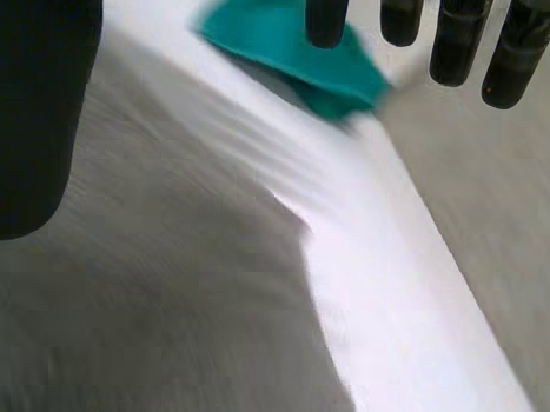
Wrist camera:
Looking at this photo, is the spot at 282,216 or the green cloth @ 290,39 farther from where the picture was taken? The green cloth @ 290,39
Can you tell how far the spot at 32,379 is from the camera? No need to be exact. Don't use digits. Sixteen centimetres
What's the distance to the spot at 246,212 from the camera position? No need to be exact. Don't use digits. Thirty-two centimetres
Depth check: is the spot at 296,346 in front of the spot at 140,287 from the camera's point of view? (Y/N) N
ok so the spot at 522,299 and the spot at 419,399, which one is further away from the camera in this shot The spot at 522,299
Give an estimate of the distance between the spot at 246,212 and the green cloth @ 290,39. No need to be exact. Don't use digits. Twenty-five centimetres
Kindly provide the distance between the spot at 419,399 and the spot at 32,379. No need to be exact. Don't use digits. Twenty-six centimetres
